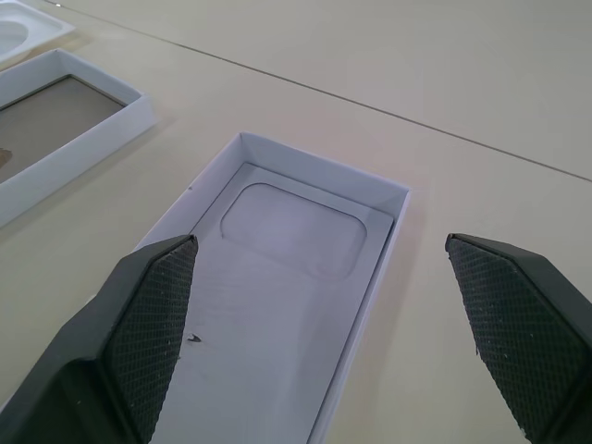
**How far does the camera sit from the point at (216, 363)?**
5.8 inches

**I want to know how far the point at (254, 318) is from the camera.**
6.4 inches

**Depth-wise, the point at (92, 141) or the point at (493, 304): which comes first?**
the point at (493, 304)

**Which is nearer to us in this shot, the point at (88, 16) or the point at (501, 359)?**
the point at (501, 359)

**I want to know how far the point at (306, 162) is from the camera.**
8.0 inches

